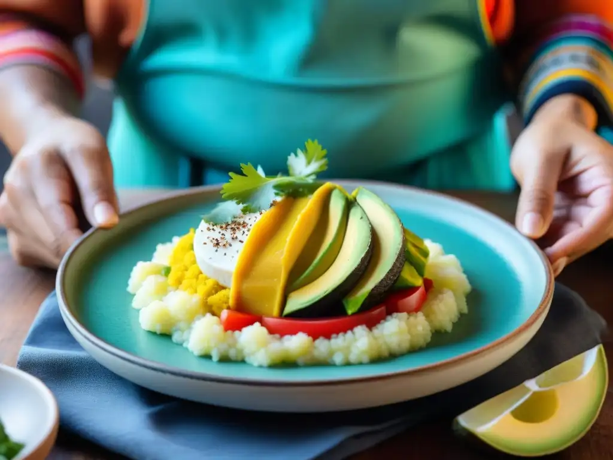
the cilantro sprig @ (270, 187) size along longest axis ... 7.9 cm
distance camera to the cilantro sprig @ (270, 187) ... 59.7 cm
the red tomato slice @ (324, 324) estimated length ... 6.3 cm
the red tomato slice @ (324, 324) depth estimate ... 53.6 cm
